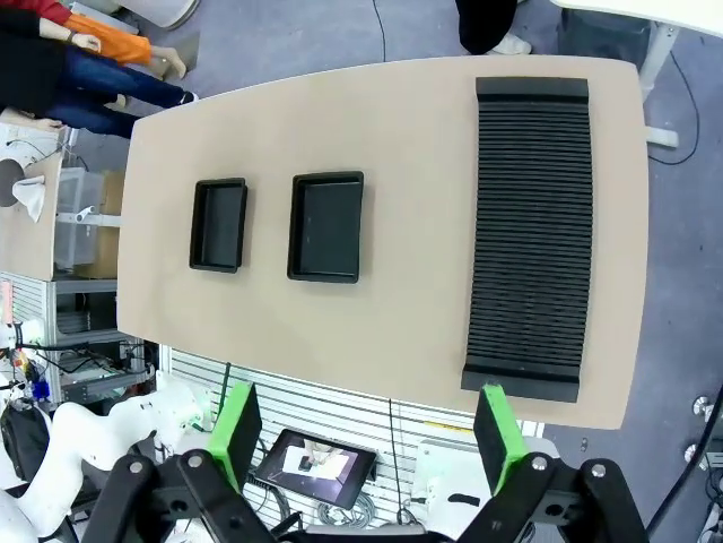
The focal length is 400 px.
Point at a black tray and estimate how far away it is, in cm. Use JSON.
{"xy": [324, 198], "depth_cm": 72.0}
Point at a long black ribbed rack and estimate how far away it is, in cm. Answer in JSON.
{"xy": [533, 242], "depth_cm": 55.9}
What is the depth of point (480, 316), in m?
0.595
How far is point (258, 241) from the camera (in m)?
0.782
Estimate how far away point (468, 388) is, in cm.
57.9
